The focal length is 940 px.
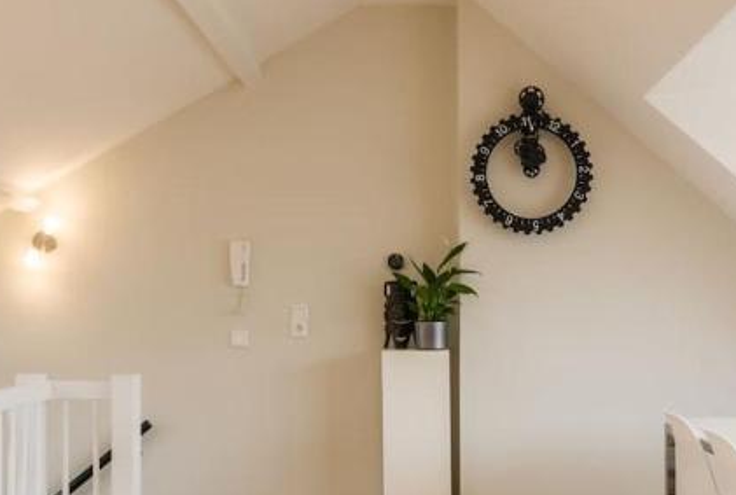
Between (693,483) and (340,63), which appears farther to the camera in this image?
(340,63)

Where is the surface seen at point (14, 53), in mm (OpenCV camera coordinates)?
(-1247, -685, 3471)

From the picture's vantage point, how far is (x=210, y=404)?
196 inches

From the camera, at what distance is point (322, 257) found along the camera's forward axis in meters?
5.02

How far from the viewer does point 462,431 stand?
4.62m

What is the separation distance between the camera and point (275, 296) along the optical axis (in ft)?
16.4

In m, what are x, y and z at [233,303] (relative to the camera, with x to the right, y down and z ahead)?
(-0.70, 0.30, 5.02)

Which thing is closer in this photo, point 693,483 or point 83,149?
point 693,483

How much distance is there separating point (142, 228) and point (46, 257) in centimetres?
53

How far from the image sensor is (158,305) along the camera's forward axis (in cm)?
504

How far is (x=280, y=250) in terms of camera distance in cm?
503

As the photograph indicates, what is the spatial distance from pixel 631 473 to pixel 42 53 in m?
3.25

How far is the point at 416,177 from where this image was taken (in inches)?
198

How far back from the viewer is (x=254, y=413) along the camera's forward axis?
196 inches

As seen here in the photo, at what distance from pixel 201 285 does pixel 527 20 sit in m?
2.15

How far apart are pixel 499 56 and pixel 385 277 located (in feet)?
4.18

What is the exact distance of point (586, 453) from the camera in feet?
15.0

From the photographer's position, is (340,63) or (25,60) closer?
(25,60)

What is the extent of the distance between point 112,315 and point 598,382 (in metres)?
2.54

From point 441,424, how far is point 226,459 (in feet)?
4.05

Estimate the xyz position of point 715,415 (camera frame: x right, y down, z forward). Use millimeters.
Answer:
(1724, 831, 4541)
